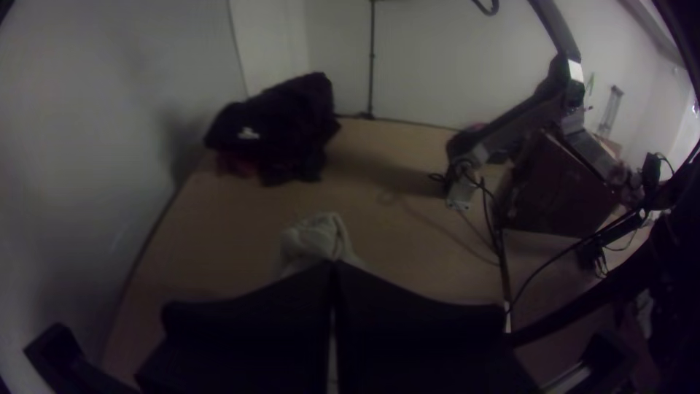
Quick one: how much further out is the spot at pixel [181, 168] than the spot at pixel [513, 244]?
Answer:
29.0 cm
Distance, the spot at pixel [513, 244] to the spot at pixel [518, 90]?
Answer:
119.6 cm
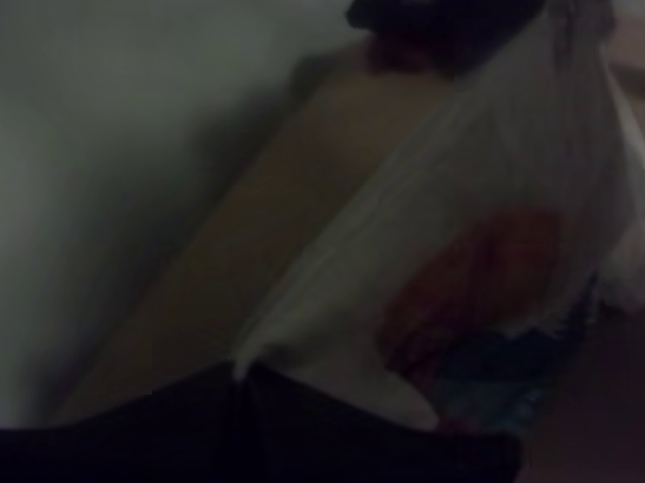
Distance, the spot at pixel [37, 14] to the spot at pixel [171, 213]?
Answer:
39.5 cm
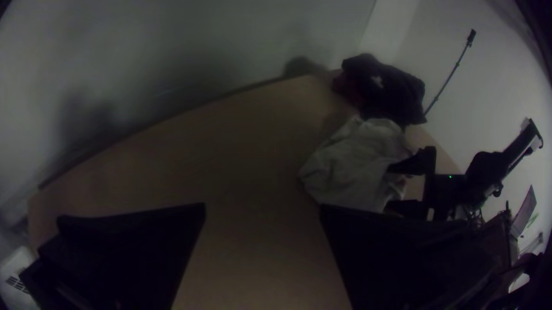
Distance, the spot at pixel [399, 158] to the spot at pixel [352, 13]?
Answer:
76.1 cm
